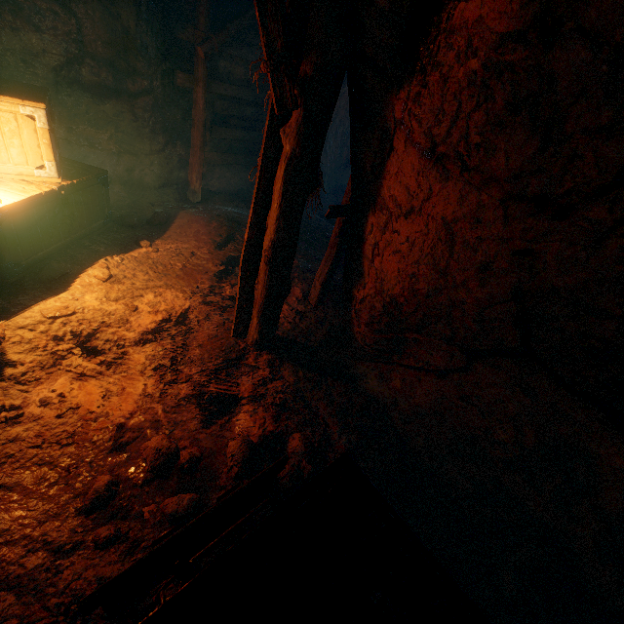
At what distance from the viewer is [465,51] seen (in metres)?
1.82

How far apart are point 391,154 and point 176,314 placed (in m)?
3.24

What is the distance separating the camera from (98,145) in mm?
5988

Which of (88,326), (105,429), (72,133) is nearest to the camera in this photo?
(105,429)

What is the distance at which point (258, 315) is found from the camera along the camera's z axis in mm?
3682

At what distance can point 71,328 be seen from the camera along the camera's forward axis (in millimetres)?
3418

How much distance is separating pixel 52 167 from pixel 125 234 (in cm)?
159

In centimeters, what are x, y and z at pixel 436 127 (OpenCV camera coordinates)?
(84, -125, 211)

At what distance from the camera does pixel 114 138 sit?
6.20 m

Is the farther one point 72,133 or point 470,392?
point 72,133

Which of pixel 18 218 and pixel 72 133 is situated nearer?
pixel 18 218

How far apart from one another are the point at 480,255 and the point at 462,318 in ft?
1.86

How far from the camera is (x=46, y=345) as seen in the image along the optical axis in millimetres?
3189

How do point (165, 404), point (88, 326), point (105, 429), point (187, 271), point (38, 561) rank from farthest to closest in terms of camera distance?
point (187, 271), point (88, 326), point (165, 404), point (105, 429), point (38, 561)

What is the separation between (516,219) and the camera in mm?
2002

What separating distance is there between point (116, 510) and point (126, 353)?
1.65m

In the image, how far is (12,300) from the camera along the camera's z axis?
11.3ft

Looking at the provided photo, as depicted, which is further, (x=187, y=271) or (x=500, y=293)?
(x=187, y=271)

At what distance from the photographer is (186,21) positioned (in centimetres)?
542

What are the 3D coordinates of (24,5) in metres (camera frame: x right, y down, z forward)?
(-3.92, -4.19, 4.26)

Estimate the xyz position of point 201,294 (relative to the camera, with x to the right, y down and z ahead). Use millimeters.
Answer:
(-1646, -254, 4641)

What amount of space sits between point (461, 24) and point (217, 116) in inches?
264

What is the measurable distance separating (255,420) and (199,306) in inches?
78.9
